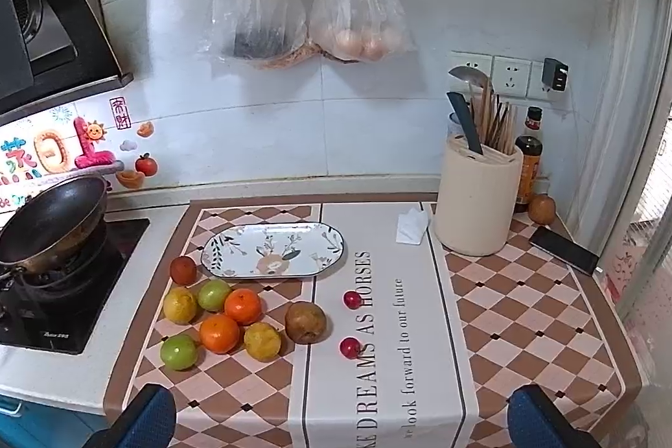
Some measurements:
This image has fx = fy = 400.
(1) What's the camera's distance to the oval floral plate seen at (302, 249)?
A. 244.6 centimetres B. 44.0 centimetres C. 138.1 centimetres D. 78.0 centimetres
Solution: D. 78.0 centimetres
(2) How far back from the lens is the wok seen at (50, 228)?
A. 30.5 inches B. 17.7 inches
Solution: A. 30.5 inches
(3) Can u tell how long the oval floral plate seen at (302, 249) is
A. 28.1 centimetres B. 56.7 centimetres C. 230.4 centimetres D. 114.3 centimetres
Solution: A. 28.1 centimetres
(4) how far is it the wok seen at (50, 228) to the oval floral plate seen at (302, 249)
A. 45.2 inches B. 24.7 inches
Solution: B. 24.7 inches
